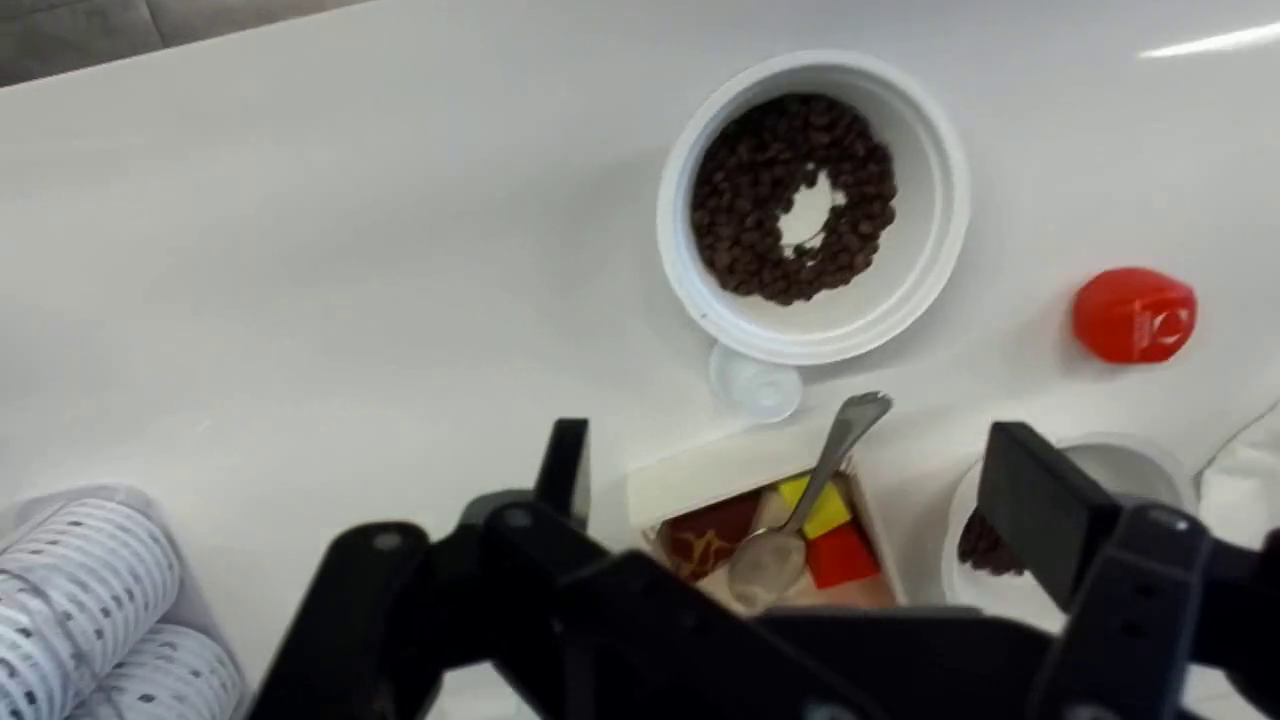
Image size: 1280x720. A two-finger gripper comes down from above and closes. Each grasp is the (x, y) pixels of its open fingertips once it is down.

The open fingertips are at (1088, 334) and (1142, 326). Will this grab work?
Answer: No

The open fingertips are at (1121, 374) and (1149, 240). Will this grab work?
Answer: Yes

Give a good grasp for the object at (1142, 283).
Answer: [[1083, 369], [1158, 253]]

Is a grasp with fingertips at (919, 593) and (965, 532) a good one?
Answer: No

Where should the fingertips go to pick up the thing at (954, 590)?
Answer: [[912, 561], [965, 540]]

